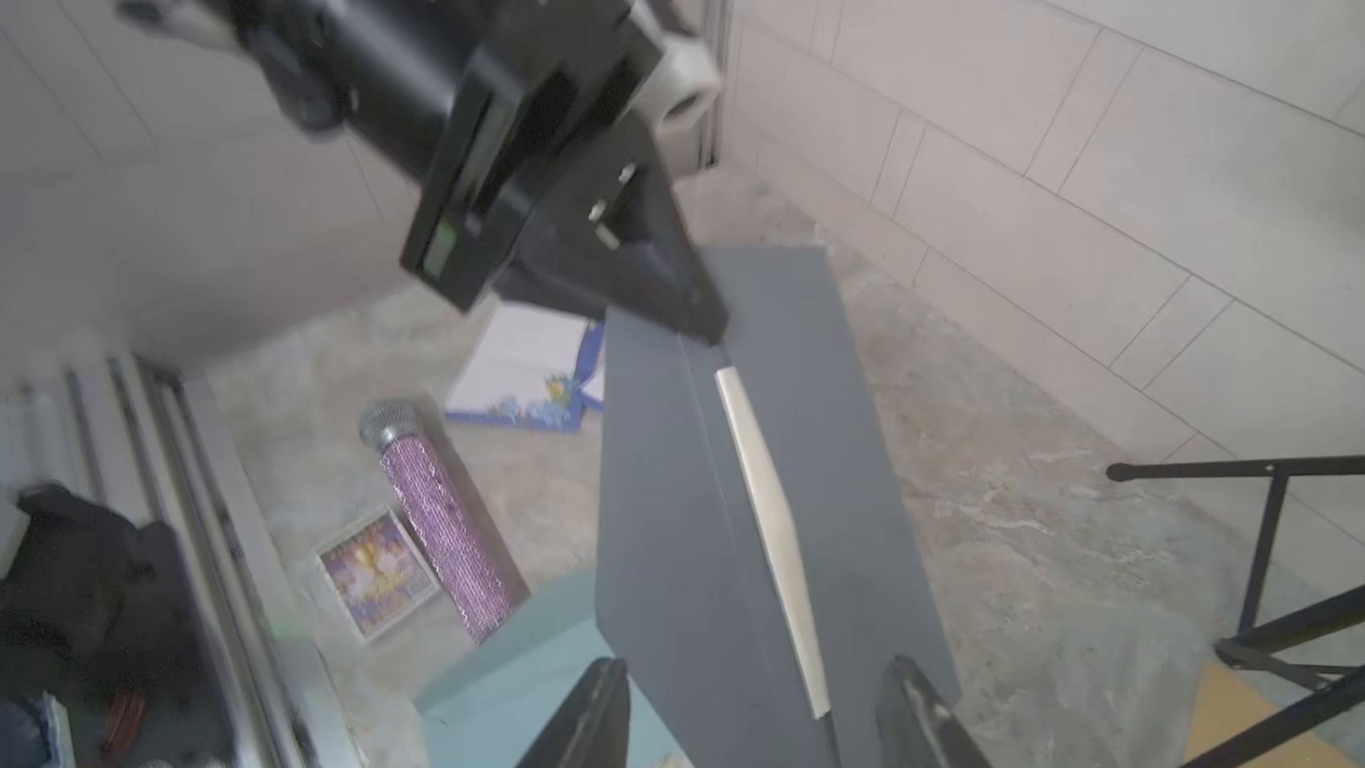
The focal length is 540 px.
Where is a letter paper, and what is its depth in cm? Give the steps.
Position in the image: (519, 357)
Edge pixels: (469, 356), (583, 386)
Span in the image = √((583 - 469)² + (386 - 356)²) = 118 px
True span ≈ 12.2 cm
Distance from the camera = focal length · true span / span in the image = 540 · 12.2 / 118 = 55.8 cm
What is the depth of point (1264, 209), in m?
0.44
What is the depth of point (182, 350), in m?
0.54
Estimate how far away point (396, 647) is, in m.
0.40
